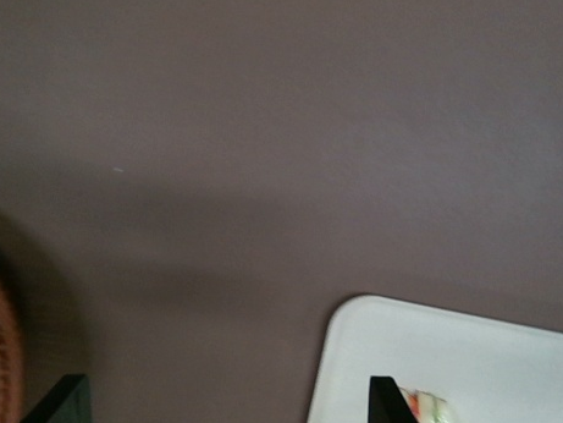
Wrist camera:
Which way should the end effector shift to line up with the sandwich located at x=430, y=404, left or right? Right
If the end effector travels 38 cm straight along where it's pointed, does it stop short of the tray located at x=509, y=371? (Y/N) N
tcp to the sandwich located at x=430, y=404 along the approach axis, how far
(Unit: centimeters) About 21.0 cm
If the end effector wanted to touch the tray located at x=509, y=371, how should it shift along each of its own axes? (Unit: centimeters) 21.2 cm to the right, 10.1 cm down and 20.9 cm forward
